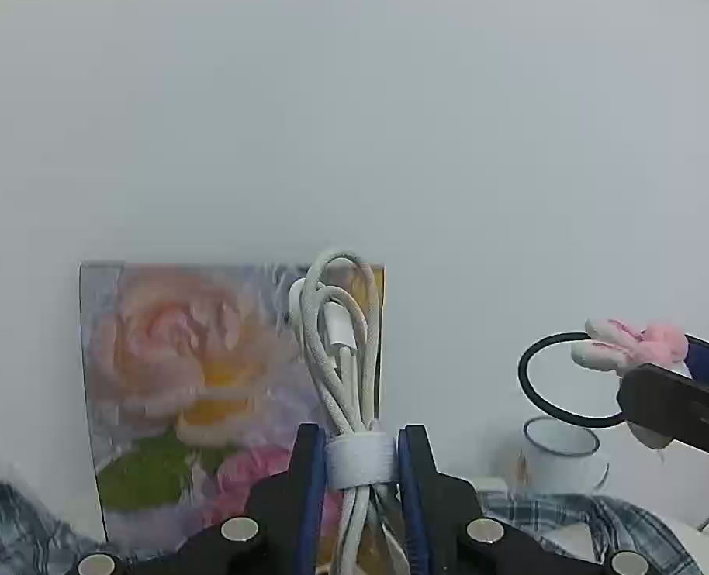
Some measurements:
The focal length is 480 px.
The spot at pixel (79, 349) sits 41.8 cm from the camera.
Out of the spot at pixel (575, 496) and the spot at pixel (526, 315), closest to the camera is the spot at pixel (575, 496).
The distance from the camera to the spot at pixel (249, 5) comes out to 41.9 cm.
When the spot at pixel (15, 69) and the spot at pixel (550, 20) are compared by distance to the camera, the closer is the spot at pixel (15, 69).
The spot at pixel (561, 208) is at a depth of 59.6 cm.
